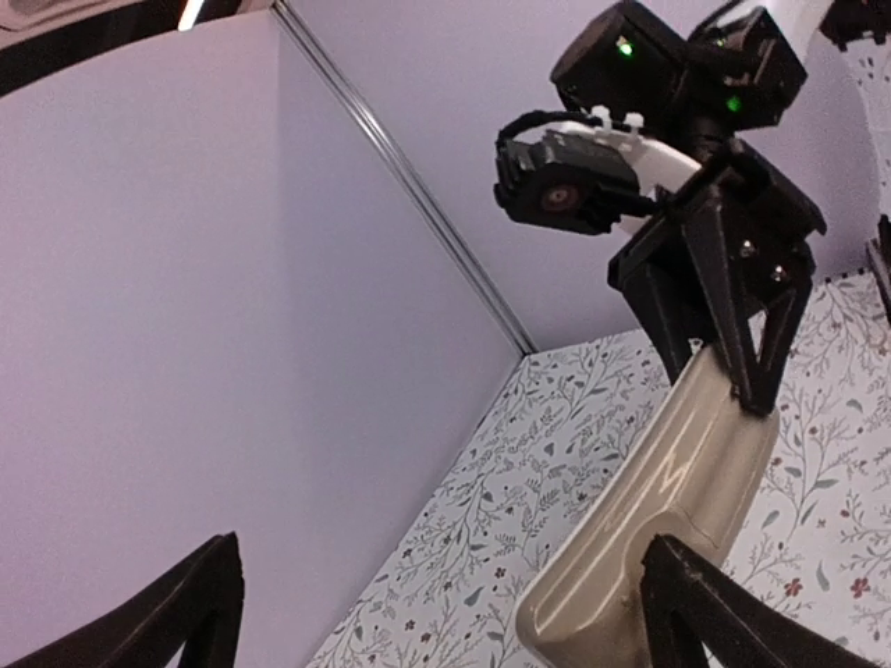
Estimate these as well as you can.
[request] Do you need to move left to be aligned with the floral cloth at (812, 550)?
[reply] no
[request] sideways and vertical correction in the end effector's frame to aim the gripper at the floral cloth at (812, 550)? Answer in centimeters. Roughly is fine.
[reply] right by 33 centimeters, then down by 23 centimeters
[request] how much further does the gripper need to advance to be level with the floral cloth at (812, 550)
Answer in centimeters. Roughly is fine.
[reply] 13 centimeters
